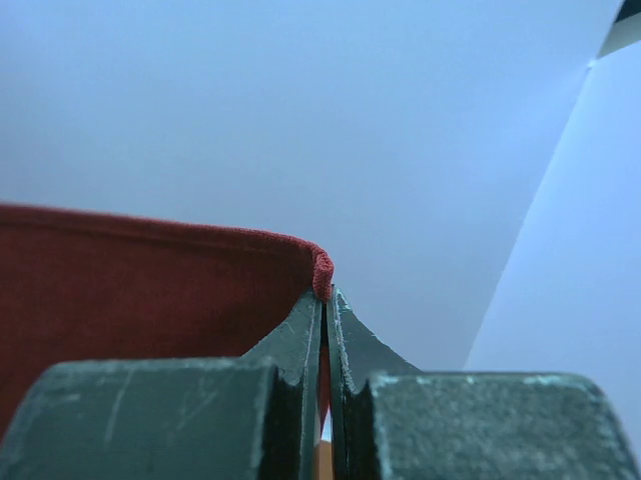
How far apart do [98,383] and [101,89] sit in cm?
83.1

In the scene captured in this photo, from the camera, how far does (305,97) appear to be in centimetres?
70.6

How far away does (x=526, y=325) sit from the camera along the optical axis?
0.690 m

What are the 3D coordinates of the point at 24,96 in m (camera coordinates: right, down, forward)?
(-0.556, -0.274, 0.711)

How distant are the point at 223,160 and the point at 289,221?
0.169 metres

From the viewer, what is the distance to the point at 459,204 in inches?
30.40

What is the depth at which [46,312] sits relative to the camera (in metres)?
0.185

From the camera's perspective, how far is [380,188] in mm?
759

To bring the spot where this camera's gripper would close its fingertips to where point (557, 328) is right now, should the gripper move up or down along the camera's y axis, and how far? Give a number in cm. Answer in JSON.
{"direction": "down", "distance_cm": 11.1}

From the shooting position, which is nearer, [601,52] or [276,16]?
[276,16]

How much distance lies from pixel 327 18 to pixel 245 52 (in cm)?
15.2

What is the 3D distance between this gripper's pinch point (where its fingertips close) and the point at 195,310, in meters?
0.059

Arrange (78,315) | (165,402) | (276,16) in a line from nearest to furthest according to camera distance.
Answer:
(165,402) → (78,315) → (276,16)

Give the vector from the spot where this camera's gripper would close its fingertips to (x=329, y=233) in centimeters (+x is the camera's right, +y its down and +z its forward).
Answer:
(0.2, -4.3, 63.5)

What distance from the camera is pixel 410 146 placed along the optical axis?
73.9 cm

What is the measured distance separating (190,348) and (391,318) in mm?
708

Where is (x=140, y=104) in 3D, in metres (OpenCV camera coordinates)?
(-0.341, -0.258, 0.709)

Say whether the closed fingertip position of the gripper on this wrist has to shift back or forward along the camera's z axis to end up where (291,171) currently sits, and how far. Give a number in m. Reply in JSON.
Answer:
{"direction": "forward", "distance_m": 0.595}

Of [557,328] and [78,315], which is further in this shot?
[557,328]

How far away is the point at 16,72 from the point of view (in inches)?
27.39

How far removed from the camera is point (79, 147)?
0.733 m

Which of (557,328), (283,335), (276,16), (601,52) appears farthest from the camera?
(601,52)

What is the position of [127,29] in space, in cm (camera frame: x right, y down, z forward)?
(-34.7, -37.5, 67.3)

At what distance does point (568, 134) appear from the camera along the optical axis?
2.499 feet

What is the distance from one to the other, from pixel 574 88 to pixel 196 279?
836 millimetres

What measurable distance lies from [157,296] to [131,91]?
26.55 inches

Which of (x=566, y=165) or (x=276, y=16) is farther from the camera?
(x=566, y=165)
